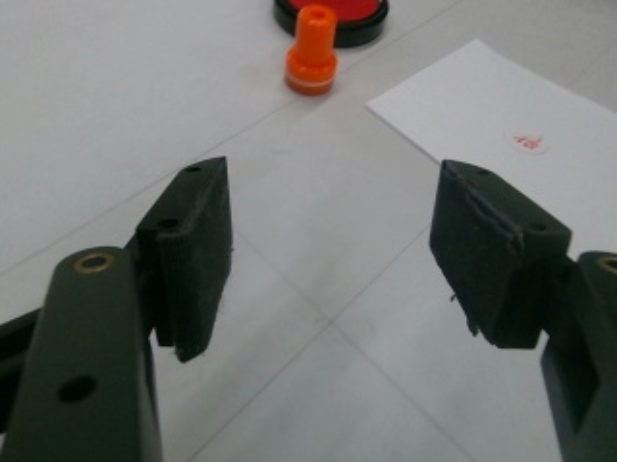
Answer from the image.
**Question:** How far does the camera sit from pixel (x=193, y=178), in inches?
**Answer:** 3.9 in

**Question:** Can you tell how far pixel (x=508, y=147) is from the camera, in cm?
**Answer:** 20.8 cm

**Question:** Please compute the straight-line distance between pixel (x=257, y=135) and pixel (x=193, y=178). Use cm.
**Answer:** 10.0 cm

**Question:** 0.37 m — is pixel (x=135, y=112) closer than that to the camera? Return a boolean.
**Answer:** True

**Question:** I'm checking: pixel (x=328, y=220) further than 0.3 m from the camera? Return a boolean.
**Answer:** False

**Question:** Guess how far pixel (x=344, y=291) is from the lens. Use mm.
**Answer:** 156 mm

